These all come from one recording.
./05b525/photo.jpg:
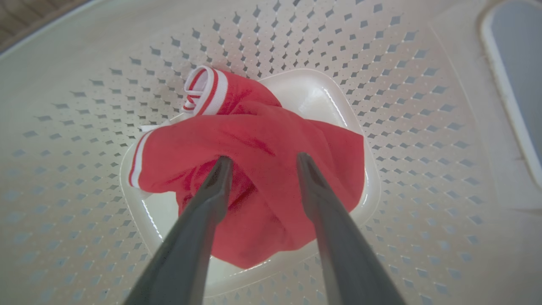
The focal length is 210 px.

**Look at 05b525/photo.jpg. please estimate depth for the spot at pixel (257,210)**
14.3cm

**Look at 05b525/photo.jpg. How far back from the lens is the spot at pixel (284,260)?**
23.6cm

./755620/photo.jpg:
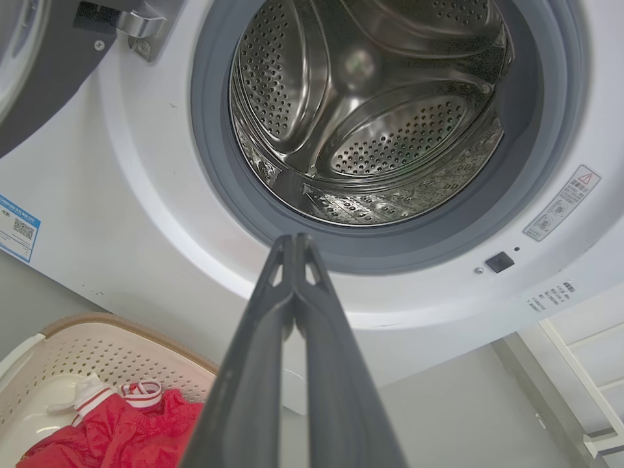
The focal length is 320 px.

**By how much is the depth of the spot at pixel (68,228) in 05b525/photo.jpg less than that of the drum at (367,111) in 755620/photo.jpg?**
50.7cm

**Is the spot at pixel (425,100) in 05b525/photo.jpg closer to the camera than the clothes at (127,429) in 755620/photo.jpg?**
yes

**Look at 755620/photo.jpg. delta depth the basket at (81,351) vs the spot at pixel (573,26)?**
17.5cm

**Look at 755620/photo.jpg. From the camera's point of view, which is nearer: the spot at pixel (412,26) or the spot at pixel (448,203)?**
the spot at pixel (448,203)

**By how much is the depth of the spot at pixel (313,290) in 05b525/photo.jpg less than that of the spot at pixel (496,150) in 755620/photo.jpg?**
15.9cm

